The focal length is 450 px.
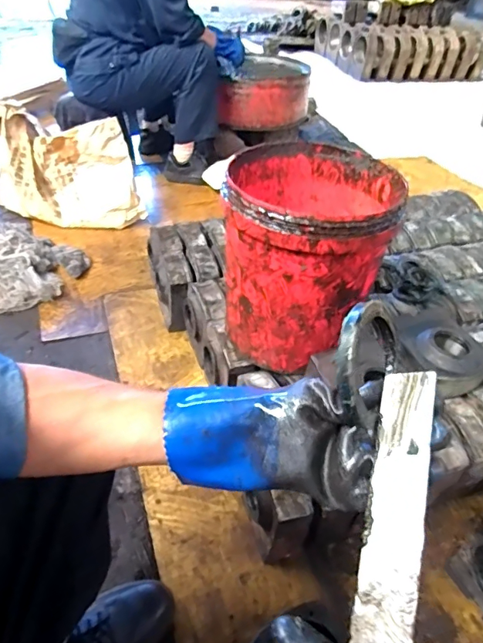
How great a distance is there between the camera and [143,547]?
0.811 metres

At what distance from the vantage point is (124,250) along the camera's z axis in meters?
1.679

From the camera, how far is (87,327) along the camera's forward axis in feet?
4.290

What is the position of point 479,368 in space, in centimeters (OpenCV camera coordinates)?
(46.3, 9.6, 89.9)

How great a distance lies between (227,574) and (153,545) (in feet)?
0.491

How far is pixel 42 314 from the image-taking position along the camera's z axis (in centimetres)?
132.9

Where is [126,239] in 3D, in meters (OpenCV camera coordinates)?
(-0.443, -0.308, 1.758)

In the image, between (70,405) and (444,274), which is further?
(444,274)

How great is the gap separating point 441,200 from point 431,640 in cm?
145.7

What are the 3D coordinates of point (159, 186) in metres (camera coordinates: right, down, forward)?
(-0.396, -0.637, 2.232)

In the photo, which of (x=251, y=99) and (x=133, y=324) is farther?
(x=251, y=99)

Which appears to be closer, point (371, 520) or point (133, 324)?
point (371, 520)

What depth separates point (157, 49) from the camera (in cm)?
184.5

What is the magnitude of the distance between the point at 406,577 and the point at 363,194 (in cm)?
80.9

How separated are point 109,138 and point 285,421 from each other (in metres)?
1.643

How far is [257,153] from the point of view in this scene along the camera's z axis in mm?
915

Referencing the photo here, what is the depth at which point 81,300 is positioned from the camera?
1.422 meters

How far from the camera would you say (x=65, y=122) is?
207.1 centimetres

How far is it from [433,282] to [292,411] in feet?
3.460

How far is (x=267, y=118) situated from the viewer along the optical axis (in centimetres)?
228.9

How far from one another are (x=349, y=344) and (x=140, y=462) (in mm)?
202

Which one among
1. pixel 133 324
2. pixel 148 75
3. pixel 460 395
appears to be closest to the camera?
pixel 460 395

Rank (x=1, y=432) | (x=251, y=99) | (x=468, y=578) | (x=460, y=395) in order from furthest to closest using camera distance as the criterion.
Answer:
(x=251, y=99), (x=460, y=395), (x=468, y=578), (x=1, y=432)
